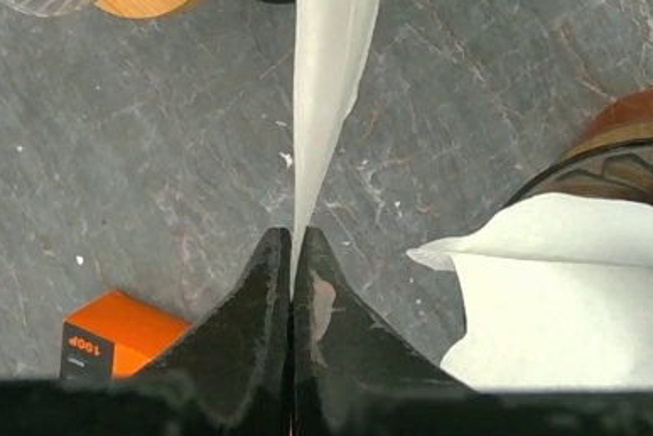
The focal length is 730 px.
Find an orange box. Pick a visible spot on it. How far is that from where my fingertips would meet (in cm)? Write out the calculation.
Where the fingertips would meet: at (293, 240), depth ≈ 14.9 cm
Orange box: at (120, 332), depth ≈ 49.2 cm
Forward = object depth - fingertip depth = 49.2 - 14.9 = 34.3 cm
Right of the fingertips ≈ -12.1 cm
Down from the fingertips ≈ 10.5 cm
Distance = sqrt(forward^2 + right^2 + down^2) = sqrt(34.3^2 + (-12.1)^2 + 10.5^2) = 37.9 cm
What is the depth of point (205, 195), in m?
0.495
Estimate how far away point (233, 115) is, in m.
0.473
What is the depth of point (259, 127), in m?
0.466
